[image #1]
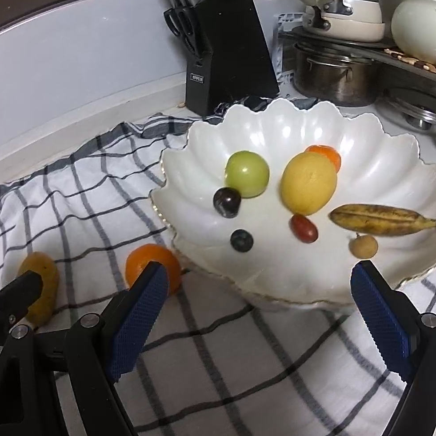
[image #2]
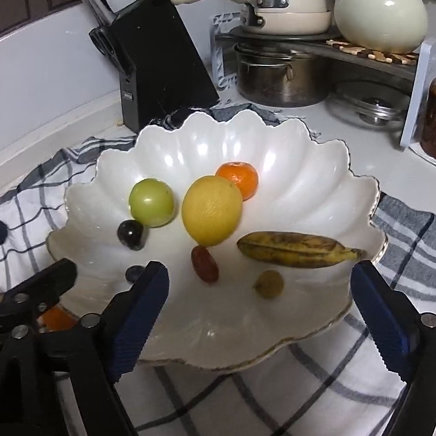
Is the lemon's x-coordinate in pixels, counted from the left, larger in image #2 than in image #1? No.
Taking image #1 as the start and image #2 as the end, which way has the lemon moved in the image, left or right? Left.
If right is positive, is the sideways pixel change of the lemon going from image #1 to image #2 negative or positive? Negative.
